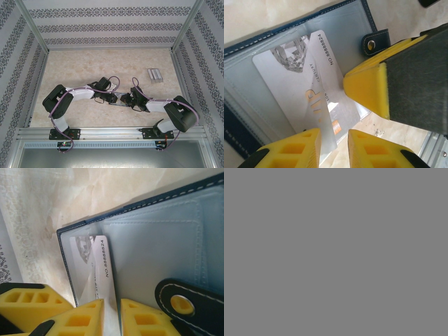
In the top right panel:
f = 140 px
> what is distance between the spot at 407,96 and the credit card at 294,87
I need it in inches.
The segment joining the spot at 407,96 and the credit card at 294,87 has a length of 3.0 in.
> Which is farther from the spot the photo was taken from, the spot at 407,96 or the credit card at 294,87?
In terms of distance to the camera, between the spot at 407,96 and the credit card at 294,87 the larger belongs to the credit card at 294,87.
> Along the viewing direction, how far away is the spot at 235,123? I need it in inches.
Measured from the camera, the spot at 235,123 is 3.4 in away.
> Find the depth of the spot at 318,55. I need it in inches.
Seen from the camera, the spot at 318,55 lies at a depth of 4.4 in.
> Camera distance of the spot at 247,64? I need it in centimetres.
The depth of the spot at 247,64 is 9.0 cm.
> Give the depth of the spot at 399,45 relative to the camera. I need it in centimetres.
The spot at 399,45 sits 11.2 cm from the camera.
